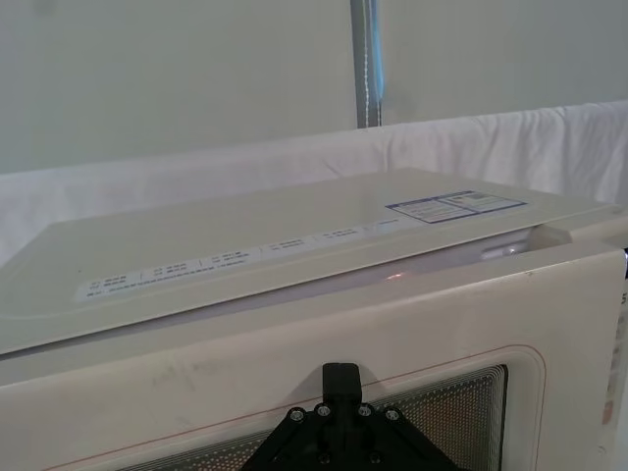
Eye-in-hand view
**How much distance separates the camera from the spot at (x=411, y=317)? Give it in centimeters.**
18.2 centimeters

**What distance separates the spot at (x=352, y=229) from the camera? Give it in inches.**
11.1 inches

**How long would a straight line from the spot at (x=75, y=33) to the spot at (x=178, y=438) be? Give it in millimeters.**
704 millimeters

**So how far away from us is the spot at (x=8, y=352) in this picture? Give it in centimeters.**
16.8 centimeters

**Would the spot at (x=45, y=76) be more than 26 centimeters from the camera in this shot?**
Yes

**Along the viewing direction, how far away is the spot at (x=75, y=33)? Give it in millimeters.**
627 millimeters

